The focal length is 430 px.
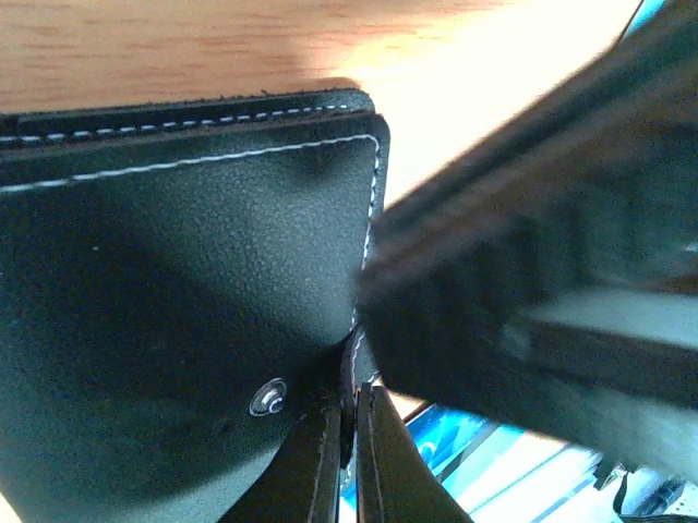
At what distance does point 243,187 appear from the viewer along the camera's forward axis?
0.219 ft

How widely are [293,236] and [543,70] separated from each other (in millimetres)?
79

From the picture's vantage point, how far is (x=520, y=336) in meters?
0.040

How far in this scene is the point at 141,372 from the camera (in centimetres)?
6.8

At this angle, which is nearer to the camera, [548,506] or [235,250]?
[235,250]

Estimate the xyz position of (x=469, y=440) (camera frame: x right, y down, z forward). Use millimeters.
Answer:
(58, 85, 198)

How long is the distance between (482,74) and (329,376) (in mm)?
77

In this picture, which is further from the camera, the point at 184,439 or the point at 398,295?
the point at 184,439

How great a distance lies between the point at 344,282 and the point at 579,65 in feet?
0.287

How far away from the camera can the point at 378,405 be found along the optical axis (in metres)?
0.081

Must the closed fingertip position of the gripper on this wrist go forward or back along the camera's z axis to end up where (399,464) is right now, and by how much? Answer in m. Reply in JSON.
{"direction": "back", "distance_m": 0.034}

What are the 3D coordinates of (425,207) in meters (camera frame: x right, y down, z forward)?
(0.009, -0.006, 0.050)

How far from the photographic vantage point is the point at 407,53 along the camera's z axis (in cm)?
8.4

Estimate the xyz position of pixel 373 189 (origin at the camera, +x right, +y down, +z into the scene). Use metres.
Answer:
(0.006, -0.014, 0.087)

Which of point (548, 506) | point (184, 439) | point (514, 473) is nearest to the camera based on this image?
point (184, 439)

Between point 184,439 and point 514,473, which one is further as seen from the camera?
point 514,473

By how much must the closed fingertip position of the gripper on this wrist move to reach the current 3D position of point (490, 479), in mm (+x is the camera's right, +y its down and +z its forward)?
(84, 96, 153)

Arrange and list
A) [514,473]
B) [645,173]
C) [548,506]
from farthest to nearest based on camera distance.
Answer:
1. [548,506]
2. [514,473]
3. [645,173]

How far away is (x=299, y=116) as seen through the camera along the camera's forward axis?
0.245 ft

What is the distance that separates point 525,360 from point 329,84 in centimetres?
6.1

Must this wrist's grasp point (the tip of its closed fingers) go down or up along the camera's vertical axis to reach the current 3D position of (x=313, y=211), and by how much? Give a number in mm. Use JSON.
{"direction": "up", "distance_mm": 42}

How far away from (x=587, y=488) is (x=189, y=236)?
45.9 centimetres

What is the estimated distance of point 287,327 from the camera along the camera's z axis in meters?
0.081

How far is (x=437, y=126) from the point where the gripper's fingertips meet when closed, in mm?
67

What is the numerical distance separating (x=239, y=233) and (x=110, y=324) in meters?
0.023

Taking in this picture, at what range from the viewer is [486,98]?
101 mm

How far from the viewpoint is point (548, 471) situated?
30.8 cm
